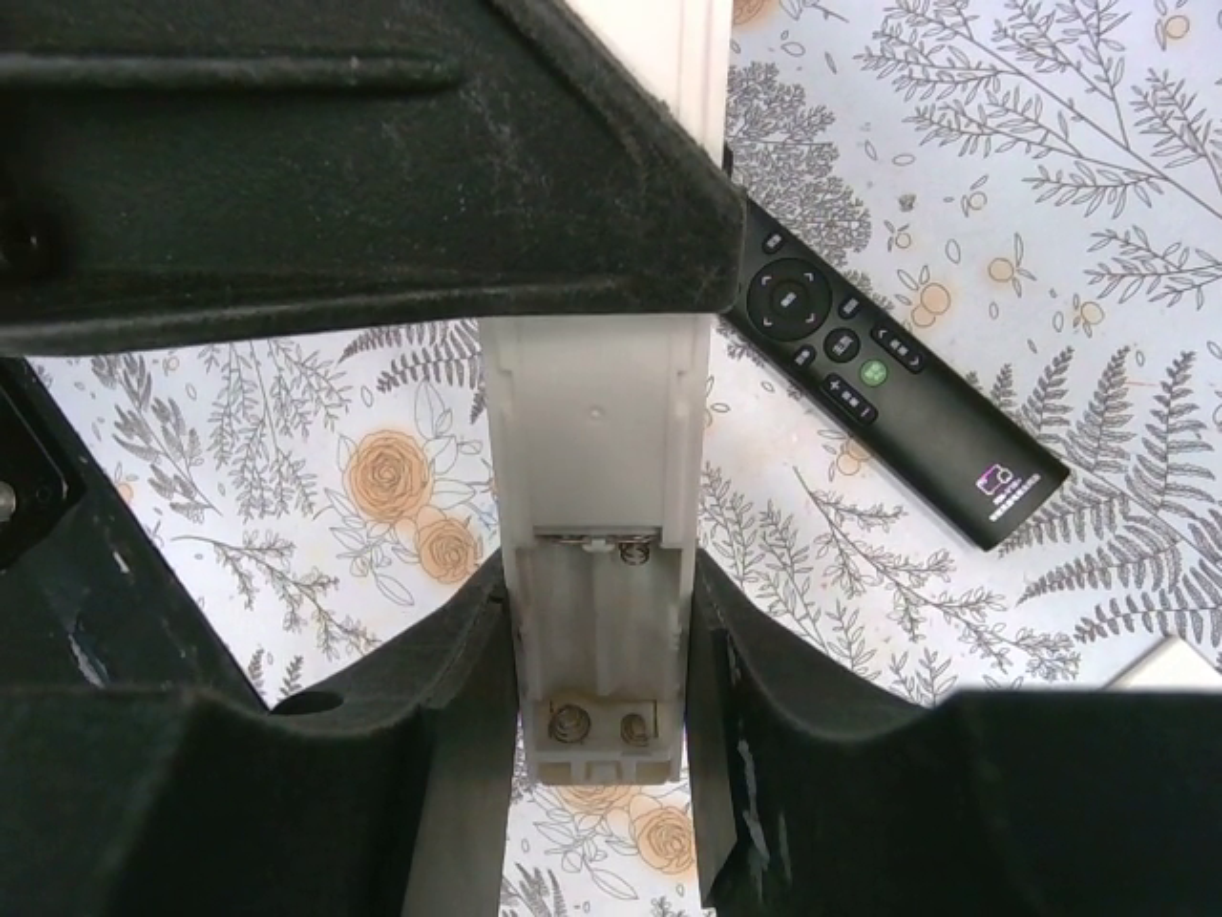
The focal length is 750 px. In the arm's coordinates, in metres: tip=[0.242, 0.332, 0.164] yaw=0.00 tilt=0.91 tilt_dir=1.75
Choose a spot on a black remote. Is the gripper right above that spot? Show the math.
Black remote: at (940, 434)
Spot straight below the gripper: (604, 563)
Offset right in the picture: about 0.087 m
Offset up in the picture: about 0.032 m
Picture right, in the arm's axes = (cos(yaw), sin(yaw)) = (cos(0.00), sin(0.00)) = (1.000, 0.000)
Picture up, in the arm's axes = (-sin(yaw), cos(yaw)) = (0.000, 1.000)
Move = offset right * picture right + offset up * picture up = 0.087 * (1.000, 0.000) + 0.032 * (0.000, 1.000) = (0.087, 0.032) m
Target = tip + move = (0.242, 0.332) + (0.087, 0.032) = (0.329, 0.364) m
Distance to move = sqrt(0.087^2 + 0.032^2) = 0.093 m
Lined up (within 0.02 m)? 0.093 >= 0.02, so no
